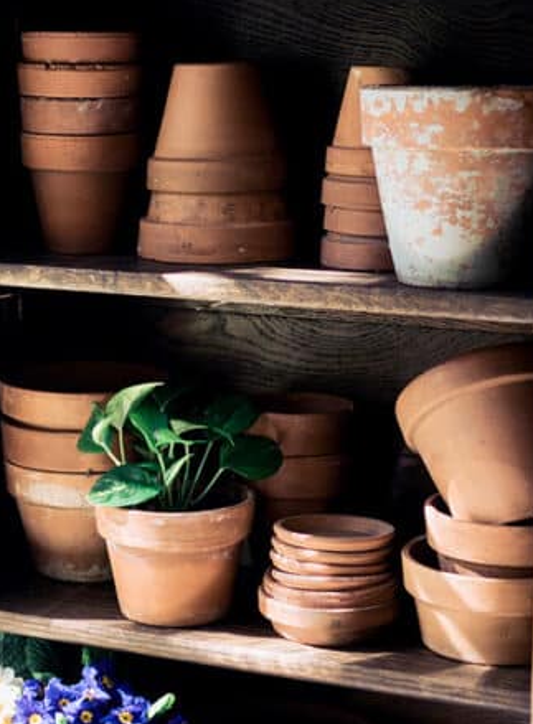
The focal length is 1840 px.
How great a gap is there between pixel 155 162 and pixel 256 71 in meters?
0.16

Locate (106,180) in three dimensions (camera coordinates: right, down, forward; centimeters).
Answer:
(-19, -21, 215)

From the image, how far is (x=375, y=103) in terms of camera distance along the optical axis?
1.91 meters

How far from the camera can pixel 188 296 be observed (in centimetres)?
198

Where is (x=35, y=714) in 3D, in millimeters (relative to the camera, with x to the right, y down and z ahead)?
(-259, 396, 2057)

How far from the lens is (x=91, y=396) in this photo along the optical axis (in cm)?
217

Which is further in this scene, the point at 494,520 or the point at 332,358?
the point at 332,358

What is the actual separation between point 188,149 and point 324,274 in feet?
0.74

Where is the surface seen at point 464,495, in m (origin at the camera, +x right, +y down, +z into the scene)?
(0.21, 0.14, 1.97)

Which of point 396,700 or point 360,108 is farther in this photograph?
point 396,700

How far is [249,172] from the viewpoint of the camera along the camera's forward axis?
6.85 feet

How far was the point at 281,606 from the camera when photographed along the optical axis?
80.9 inches

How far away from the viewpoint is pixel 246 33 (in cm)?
231

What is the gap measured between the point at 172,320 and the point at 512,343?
547mm

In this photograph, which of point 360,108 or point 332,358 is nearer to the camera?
point 360,108

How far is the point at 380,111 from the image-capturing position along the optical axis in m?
1.90

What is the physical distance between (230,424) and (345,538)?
0.60 ft

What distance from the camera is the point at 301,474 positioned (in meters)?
2.20

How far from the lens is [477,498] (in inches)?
77.2

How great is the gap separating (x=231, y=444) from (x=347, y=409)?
201 millimetres

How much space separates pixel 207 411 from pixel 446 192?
1.36 feet
